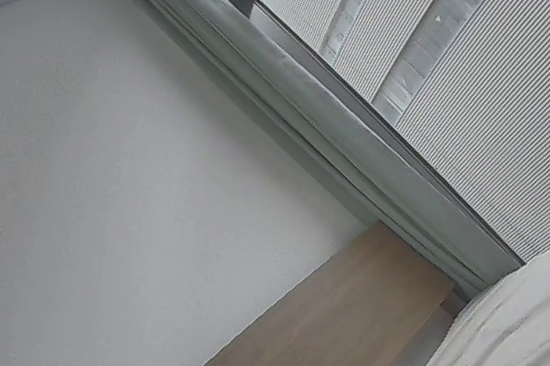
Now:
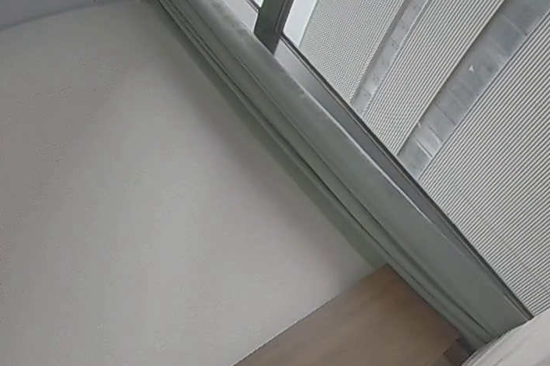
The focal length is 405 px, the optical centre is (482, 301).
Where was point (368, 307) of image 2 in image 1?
[366, 264]
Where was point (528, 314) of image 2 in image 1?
[520, 259]
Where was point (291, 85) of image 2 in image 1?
[270, 49]
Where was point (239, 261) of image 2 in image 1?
[235, 229]
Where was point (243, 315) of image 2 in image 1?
[245, 282]
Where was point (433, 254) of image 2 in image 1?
[426, 207]
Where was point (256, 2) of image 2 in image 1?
out of view
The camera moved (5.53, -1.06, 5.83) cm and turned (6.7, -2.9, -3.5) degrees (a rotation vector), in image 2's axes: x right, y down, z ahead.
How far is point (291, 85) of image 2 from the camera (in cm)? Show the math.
Match in image 1: (270, 49)
Lens distortion: too large to triangulate
Depth ≈ 128.2 cm
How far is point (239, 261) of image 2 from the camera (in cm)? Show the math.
Match in image 1: (235, 229)
Lens distortion: too large to triangulate
Depth ≈ 122.8 cm
